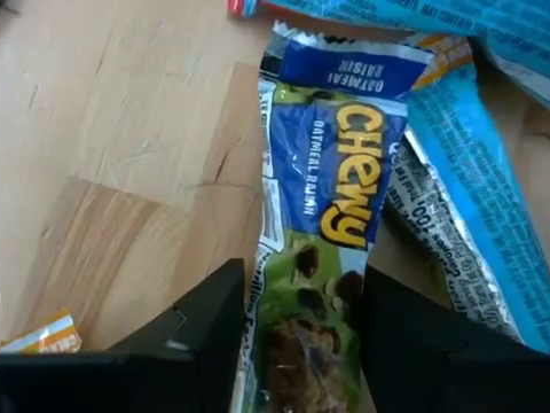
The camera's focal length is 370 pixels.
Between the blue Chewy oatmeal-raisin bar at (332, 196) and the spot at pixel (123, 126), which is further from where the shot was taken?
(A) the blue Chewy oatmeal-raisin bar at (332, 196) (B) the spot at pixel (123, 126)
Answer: (B) the spot at pixel (123, 126)
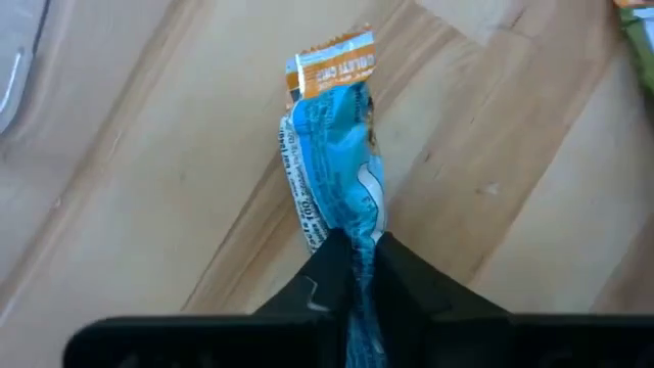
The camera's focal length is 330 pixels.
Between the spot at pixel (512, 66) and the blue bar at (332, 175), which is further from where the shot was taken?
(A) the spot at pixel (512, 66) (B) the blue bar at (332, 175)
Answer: (A) the spot at pixel (512, 66)
